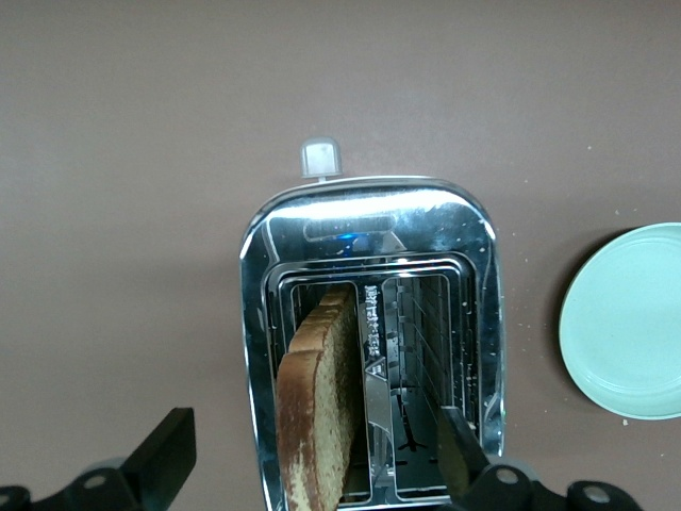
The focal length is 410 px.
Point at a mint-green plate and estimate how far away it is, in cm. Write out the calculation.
Location: (620, 316)
Edge pixels: (620, 236), (620, 413)
Apparent span = 413 − 236 = 177 px
Actual span ≈ 18.3 cm
Distance = focal length × actual span ÷ apparent span = 410 × 18.3 ÷ 177 = 42.4 cm
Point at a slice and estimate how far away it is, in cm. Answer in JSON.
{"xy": [320, 401], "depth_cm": 21.2}
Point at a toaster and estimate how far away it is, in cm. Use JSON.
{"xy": [410, 240], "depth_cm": 22.8}
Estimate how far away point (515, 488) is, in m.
0.099
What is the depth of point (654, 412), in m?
0.419
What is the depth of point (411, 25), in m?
0.385
